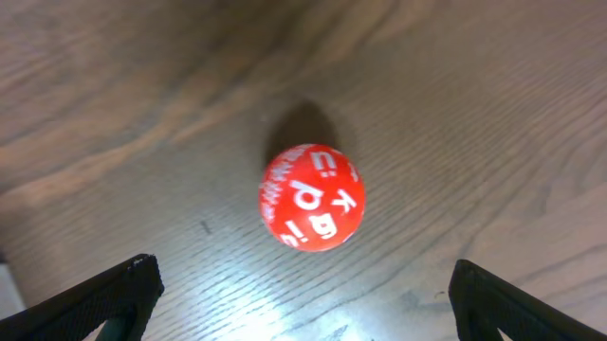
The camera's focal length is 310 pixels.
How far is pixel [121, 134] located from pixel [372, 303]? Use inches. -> It comes to 8.6 in.
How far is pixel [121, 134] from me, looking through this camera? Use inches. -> It's 8.1 in away.
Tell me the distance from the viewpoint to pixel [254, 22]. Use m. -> It's 0.207 m away.
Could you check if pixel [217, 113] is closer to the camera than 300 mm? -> yep
